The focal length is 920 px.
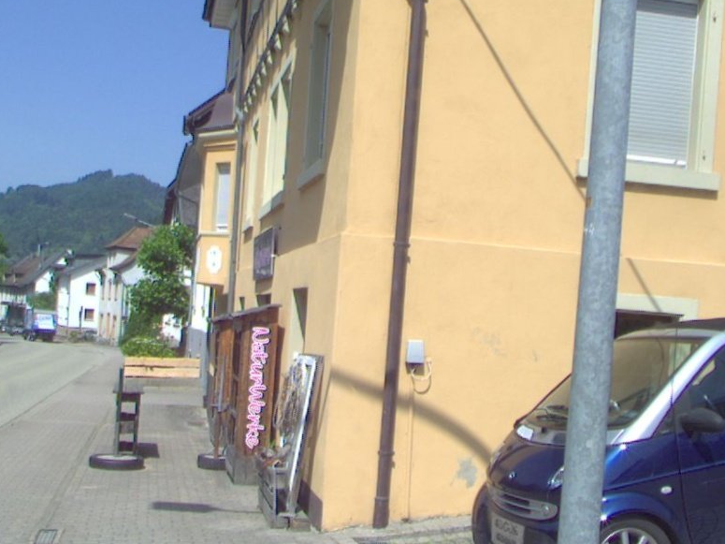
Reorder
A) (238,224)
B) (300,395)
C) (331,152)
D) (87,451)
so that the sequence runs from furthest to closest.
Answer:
1. (238,224)
2. (87,451)
3. (331,152)
4. (300,395)

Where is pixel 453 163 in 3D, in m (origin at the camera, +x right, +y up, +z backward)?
(0.74, 0.85, -7.73)

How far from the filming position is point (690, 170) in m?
8.28

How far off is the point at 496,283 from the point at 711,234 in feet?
6.62

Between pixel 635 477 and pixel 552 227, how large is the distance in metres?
3.31

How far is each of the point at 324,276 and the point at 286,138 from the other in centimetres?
451

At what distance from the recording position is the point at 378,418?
24.5 ft

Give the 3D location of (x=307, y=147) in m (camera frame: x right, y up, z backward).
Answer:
(-0.60, 1.26, -9.78)

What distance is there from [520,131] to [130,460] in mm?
5697

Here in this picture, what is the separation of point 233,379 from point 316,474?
127 inches

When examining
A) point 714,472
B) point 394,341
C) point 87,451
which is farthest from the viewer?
point 87,451

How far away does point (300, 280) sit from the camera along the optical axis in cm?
929

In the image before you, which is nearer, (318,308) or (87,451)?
(318,308)

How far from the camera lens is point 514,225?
7.81 m

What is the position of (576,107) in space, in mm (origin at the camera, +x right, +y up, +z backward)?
(1787, 1320, -7998)

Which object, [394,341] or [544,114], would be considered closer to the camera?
[394,341]

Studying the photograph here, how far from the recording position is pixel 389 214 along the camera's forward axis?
7575 millimetres

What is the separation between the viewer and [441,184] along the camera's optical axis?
25.2 feet

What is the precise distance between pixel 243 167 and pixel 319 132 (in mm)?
7244

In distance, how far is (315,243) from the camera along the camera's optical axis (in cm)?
885

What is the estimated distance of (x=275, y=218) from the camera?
1187 cm

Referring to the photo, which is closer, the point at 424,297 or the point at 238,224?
the point at 424,297

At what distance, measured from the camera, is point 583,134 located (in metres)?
7.99
